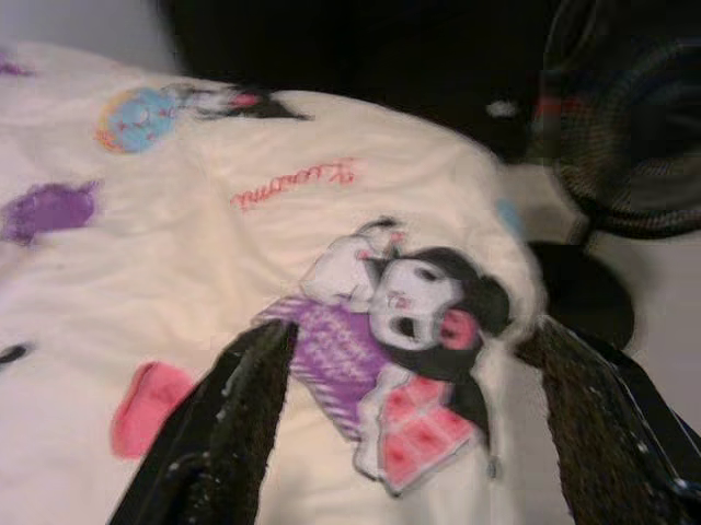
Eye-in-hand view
**What's the z-distance of pixel x=90, y=336 from the camera? [cm]**
Somewhere near 41.0 centimeters.

**What's farther from the viewpoint: pixel x=575, y=127 or pixel x=79, y=434?**
Pixel x=575, y=127 is more distant.

**How far into the scene is pixel x=305, y=386, counting from the camera? [cm]**
It's roughly 36.3 centimeters from the lens.

**Distance of pixel x=209, y=401 from the lens? [cm]**
The camera is 7.7 centimeters from pixel x=209, y=401.

**At what distance from the camera does pixel x=309, y=208 appear? [cm]**
Approximately 50.3 centimeters.

**What distance separates pixel x=92, y=228 from the camera? [cm]**
I'd say 51.0 centimeters.

